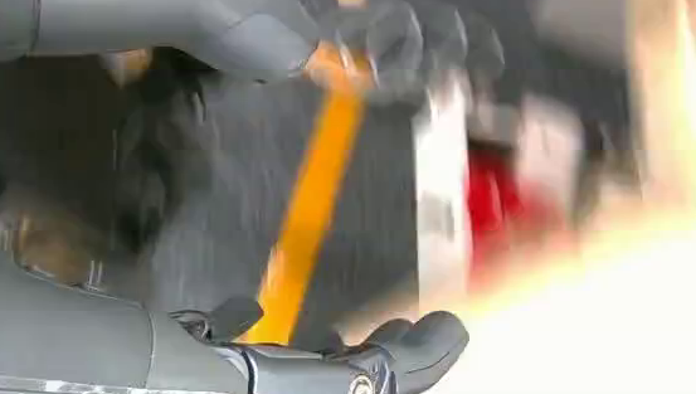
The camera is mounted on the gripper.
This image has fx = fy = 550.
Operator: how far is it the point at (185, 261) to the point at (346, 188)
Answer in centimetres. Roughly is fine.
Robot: 27 centimetres.
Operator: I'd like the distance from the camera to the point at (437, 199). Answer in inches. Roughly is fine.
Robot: 30 inches.
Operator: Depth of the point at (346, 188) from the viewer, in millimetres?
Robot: 848 millimetres.
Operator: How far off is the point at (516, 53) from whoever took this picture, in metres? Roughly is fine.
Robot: 1.04 metres.
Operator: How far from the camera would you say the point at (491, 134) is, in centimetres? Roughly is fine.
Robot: 83 centimetres.
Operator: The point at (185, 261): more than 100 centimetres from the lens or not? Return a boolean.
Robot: False
